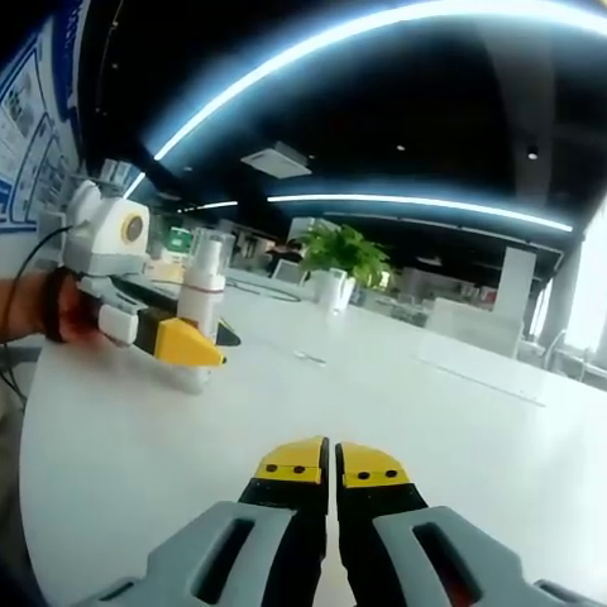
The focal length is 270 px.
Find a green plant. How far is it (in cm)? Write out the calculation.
Position in the image: (347, 253)
Edge pixels: (341, 270), (351, 226)
Size in pixels = √((351 - 341)² + (270 - 226)²) = 45 px
Actual size ≈ 16.4 cm
Depth = focal length × actual size / size in pixels = 270 × 16.4 / 45 = 98.4 cm
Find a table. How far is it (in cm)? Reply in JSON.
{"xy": [454, 430], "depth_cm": 23.3}
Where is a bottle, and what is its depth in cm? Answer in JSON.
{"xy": [201, 297], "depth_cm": 16.7}
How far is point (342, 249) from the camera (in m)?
0.907
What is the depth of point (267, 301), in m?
0.748
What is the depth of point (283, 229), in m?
4.975
